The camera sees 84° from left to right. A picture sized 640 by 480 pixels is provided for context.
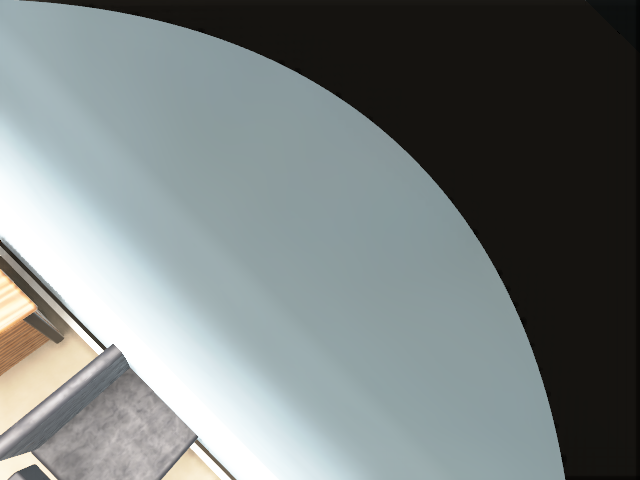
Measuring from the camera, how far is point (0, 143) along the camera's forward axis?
329 millimetres

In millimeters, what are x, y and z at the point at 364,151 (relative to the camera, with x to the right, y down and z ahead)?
(10, -20, 79)

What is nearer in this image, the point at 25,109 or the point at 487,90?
the point at 487,90

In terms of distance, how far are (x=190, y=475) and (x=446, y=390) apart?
253.9cm

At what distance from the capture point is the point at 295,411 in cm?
25.9

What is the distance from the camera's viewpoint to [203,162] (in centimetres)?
12.5

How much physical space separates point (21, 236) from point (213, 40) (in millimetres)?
1078

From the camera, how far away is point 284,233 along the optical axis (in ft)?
0.395

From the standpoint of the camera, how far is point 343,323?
133 mm

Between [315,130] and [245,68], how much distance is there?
0.023 meters

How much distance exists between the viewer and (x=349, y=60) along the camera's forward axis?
0.066ft

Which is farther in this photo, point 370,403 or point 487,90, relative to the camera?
point 370,403

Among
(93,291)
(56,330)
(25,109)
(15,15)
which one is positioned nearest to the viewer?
(15,15)

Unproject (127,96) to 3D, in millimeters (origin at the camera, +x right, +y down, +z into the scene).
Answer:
(-70, -52, 130)

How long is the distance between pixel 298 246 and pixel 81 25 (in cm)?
10.4

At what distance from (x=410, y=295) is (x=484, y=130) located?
0.081 meters

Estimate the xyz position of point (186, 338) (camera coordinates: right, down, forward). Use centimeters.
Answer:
(-13.1, 9.7, 35.0)

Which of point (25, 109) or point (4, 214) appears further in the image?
point (4, 214)

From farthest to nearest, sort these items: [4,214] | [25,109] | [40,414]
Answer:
[40,414], [4,214], [25,109]

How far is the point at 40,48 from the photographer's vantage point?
0.150 m

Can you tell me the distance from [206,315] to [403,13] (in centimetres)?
24.9

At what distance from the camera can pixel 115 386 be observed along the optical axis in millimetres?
1703

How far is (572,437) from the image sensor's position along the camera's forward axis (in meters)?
0.015
